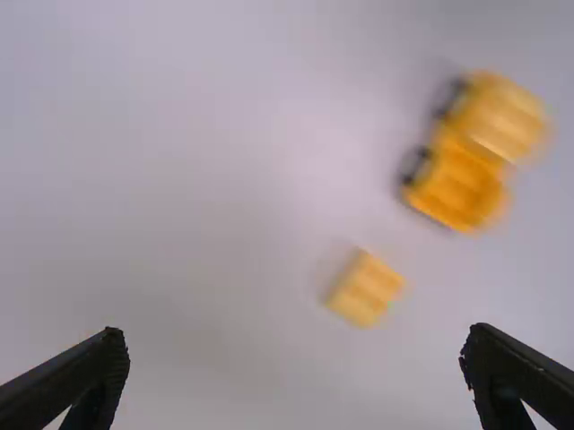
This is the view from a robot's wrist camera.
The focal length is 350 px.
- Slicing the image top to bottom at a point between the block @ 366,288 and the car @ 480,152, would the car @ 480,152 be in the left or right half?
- right
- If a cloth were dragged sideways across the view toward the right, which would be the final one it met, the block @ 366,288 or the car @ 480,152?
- the car
